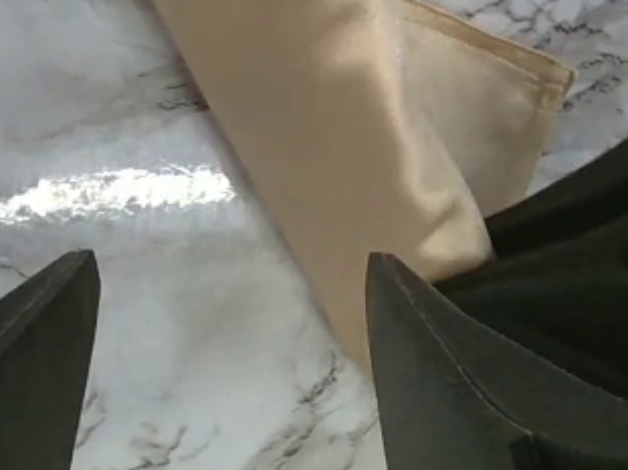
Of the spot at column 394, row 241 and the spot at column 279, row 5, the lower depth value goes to the spot at column 279, row 5.
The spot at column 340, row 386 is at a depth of 25.7 cm.
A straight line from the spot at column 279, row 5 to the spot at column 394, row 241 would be 7.0 cm long.
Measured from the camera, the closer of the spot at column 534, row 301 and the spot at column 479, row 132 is the spot at column 534, row 301.
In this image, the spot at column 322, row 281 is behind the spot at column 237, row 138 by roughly 3.1 cm.
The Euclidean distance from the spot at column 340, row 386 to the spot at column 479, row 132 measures 9.2 cm.
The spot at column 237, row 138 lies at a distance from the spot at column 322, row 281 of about 5.3 cm.
